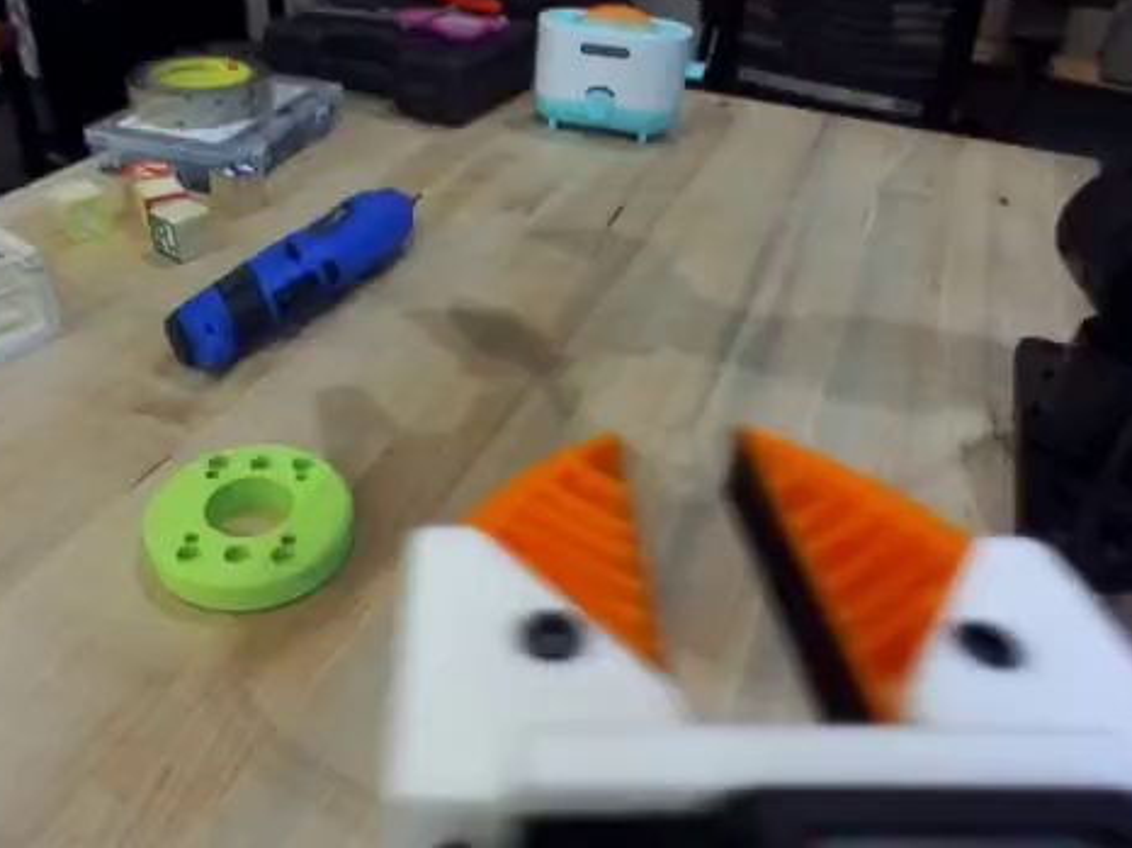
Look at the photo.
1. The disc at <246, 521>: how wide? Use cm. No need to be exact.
Around 9 cm.
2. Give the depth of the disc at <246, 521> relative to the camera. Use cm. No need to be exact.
Around 39 cm.
